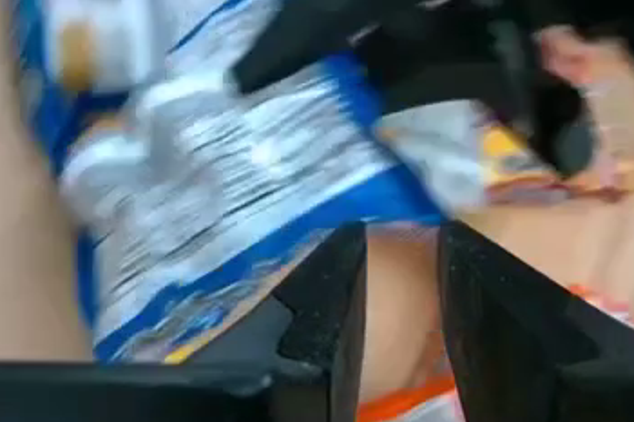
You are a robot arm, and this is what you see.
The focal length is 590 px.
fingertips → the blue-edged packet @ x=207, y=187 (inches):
3.1
